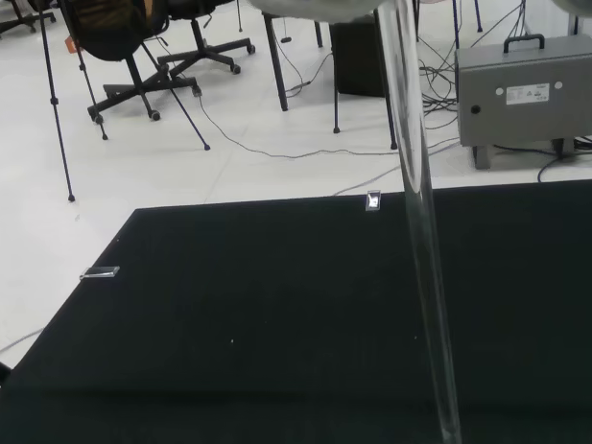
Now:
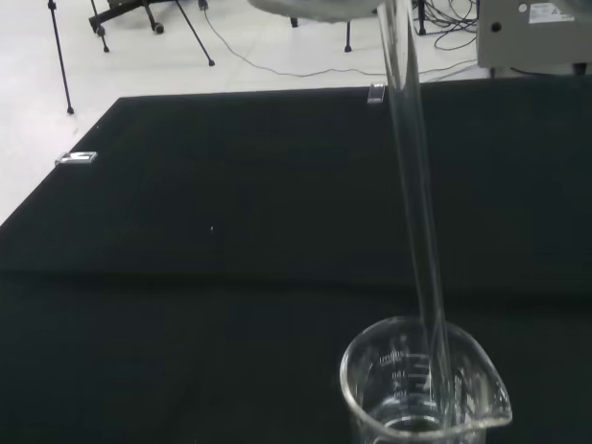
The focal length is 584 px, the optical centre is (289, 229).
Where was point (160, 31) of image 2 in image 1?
[157, 118]
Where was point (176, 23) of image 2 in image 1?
[171, 110]
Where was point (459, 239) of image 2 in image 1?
[461, 348]
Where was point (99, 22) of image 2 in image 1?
[97, 111]
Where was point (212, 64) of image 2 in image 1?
[207, 149]
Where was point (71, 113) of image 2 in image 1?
[72, 200]
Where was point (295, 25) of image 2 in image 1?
[285, 109]
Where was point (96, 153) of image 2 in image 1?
[118, 268]
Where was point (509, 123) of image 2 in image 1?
[497, 230]
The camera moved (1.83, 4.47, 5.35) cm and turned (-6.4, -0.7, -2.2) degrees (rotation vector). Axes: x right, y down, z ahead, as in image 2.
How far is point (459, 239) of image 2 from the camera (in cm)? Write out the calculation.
Match in image 1: (461, 348)
Lens distortion: small
Corrected for the turn = (461, 348) rotated by (6.4, 0.7, 2.2) degrees = (462, 288)
Parallax in y = 288 - 239 = 49 px
Pixels from centre = 288 - 229 = 59 px
Depth = (focal length * move down - pixels from centre * move ahead) / parallax = (584 * 4.47 - 59 * 5.35) / 49 = (2610.48 - 315.65) / 49 = 2294.83 / 49 = 46.8 cm
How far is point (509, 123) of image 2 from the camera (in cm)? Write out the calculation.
Match in image 1: (497, 230)
Lens distortion: small
Corrected for the turn = (497, 230) rotated by (6.4, 0.7, 2.2) degrees = (507, 173)
Parallax in y = 173 - 123 = 50 px
Pixels from centre = 173 - 229 = -56 px
Depth = (focal length * move down - pixels from centre * move ahead) / parallax = (584 * 4.47 - (-56) * 5.35) / 50 = (2610.48 - (-299.6)) / 50 = 2910.08 / 50 = 58.2 cm
